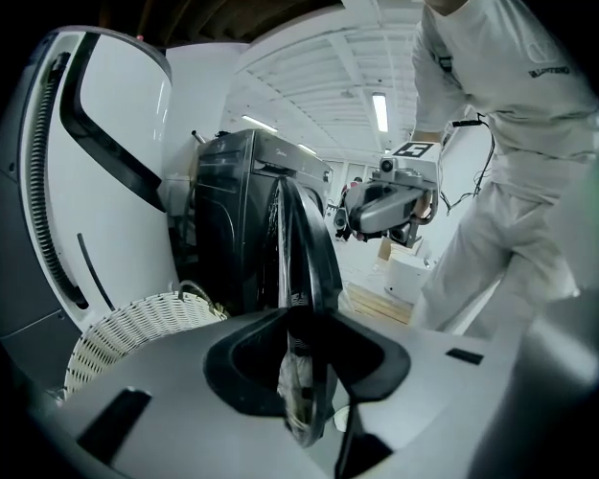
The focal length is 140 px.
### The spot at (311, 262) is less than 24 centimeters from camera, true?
yep

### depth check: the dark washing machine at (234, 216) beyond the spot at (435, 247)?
nope

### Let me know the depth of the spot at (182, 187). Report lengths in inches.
37.7 inches

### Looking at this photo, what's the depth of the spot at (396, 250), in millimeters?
2029 millimeters

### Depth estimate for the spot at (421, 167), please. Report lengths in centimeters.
15.2 centimeters

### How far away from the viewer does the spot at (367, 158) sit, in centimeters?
463.3 centimeters

